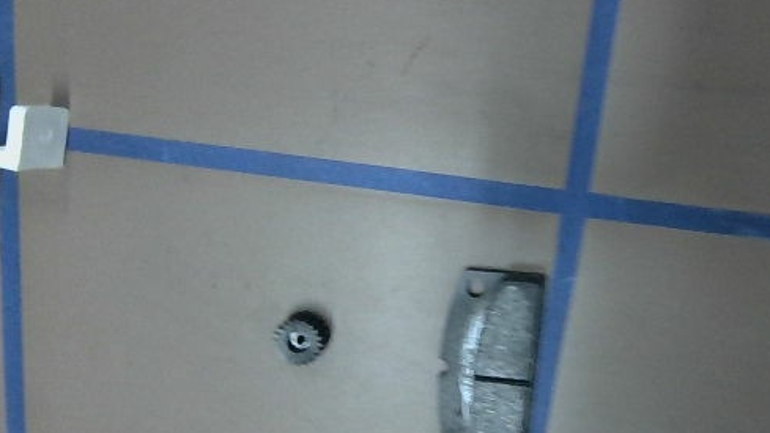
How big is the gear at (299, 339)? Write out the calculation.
Real size ≈ 2.2 cm
Edges: (283, 356), (321, 318)
Size in the image = √((321 - 283)² + (356 - 318)²) = 54 px
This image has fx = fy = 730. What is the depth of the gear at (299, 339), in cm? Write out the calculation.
Depth = focal length · real size / size in the image = 730 · 2.2 / 54 = 29.7 cm
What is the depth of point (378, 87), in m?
0.288
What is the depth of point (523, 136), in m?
0.287
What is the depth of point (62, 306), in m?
0.325
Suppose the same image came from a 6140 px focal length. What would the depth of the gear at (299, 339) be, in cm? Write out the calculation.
Depth = focal length · real size / size in the image = 6140 · 2.2 / 54 = 250.1 cm
